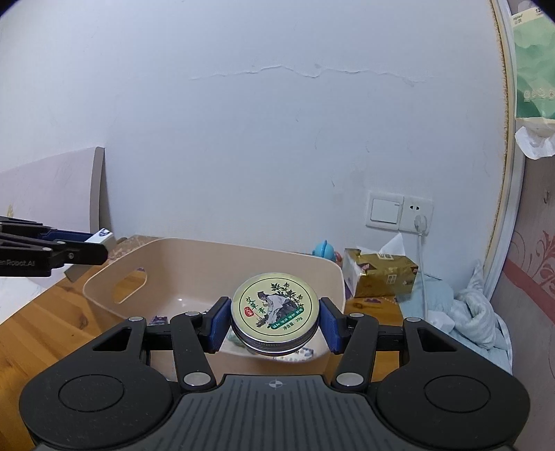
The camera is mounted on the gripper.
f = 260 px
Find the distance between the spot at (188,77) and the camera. 553 mm
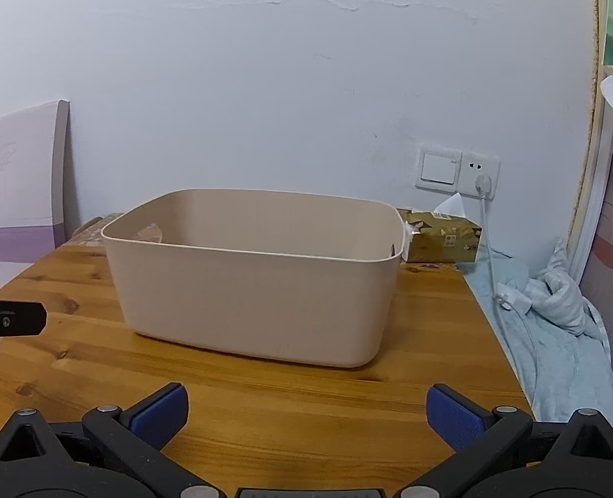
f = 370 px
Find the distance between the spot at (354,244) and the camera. 484 mm
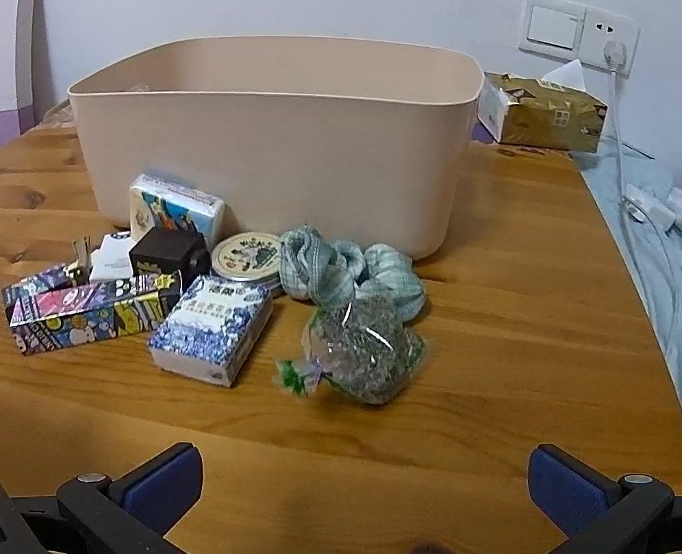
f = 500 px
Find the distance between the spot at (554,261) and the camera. 367 mm
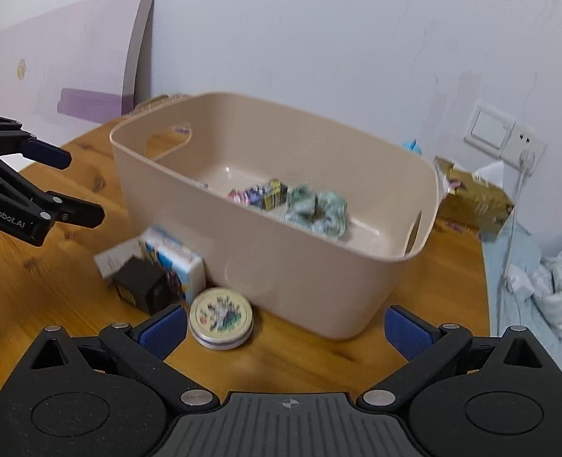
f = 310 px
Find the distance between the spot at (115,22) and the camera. 606 mm
